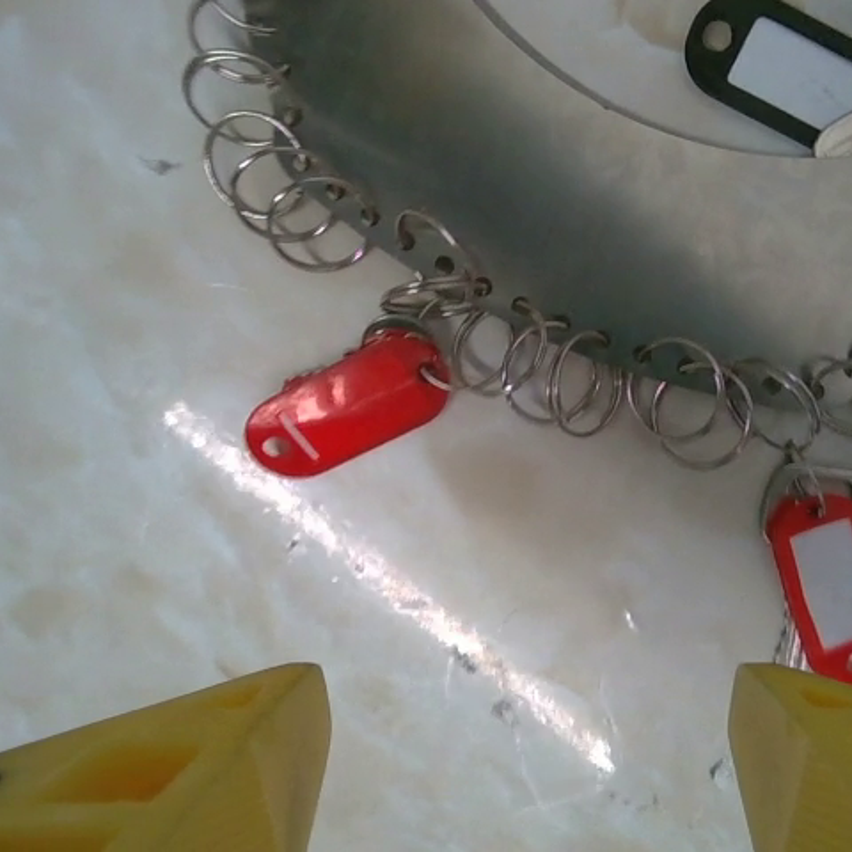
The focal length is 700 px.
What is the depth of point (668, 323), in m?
0.16
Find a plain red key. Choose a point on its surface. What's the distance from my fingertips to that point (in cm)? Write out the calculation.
Where the fingertips would meet: pixel (530, 697), depth ≈ 9.3 cm
Plain red key: pixel (348, 405), depth ≈ 15.7 cm
Forward = object depth − fingertip depth = 15.7 − 9.3 = 6.4 cm
Right of the fingertips ≈ -4.0 cm
Down from the fingertips ≈ -4.2 cm
Distance = √(forward² + right² + down²) = √(6.4² + (-4.0)² + (-4.2)²) = 8.6 cm
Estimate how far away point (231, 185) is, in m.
0.16
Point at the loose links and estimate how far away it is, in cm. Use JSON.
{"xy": [664, 394], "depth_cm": 15.9}
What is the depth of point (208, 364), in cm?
16.5
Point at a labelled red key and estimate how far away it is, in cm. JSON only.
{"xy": [831, 586], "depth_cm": 16.1}
